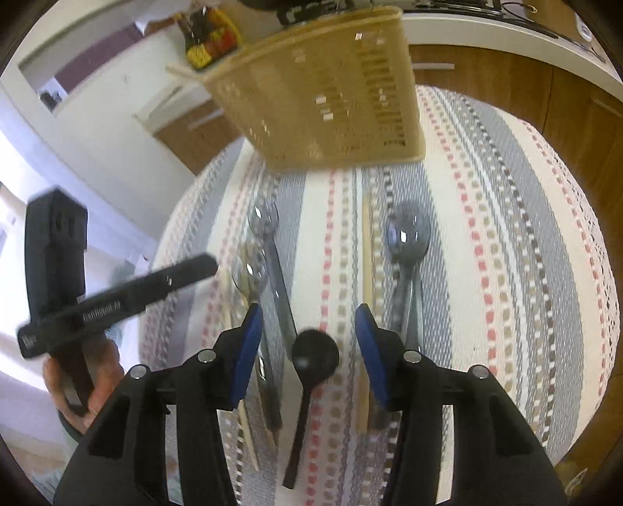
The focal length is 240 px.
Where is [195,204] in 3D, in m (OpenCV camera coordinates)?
(-0.177, -0.075, 0.333)

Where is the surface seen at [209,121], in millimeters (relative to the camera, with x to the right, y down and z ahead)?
(-253, -330, 498)

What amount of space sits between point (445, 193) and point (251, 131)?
201mm

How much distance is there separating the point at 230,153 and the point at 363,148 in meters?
0.245

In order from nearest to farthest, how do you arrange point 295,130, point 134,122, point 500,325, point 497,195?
point 500,325
point 497,195
point 295,130
point 134,122

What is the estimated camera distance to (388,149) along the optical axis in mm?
206

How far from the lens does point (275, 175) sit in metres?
0.283

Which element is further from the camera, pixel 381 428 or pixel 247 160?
pixel 247 160

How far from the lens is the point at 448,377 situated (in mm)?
68

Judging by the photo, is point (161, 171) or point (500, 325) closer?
point (500, 325)

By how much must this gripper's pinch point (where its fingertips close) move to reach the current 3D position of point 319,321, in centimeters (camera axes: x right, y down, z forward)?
(0.6, 1.6, 5.2)

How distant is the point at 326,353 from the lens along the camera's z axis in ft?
0.499

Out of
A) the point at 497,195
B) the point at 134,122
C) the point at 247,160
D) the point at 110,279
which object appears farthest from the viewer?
the point at 110,279

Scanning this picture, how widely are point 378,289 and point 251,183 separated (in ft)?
0.694

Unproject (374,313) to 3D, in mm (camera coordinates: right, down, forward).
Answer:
(47, 44, 167)

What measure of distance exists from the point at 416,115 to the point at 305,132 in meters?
0.104

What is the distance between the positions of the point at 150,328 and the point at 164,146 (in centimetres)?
59.0

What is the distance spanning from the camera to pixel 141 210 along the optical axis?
542 mm

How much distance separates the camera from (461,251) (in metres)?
0.158

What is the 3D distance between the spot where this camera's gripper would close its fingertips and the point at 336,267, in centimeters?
7.5

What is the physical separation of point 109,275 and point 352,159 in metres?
1.013

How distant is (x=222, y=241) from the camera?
26.8 centimetres

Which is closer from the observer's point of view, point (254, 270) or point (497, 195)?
point (497, 195)

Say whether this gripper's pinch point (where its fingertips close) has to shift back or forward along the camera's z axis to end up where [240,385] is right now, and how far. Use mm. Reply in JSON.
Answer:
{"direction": "back", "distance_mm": 54}

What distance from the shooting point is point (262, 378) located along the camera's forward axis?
17.6 cm

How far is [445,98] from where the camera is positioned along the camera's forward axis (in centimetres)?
23.0

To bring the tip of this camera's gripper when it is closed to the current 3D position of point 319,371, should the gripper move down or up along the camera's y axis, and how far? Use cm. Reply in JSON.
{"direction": "down", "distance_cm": 4.3}
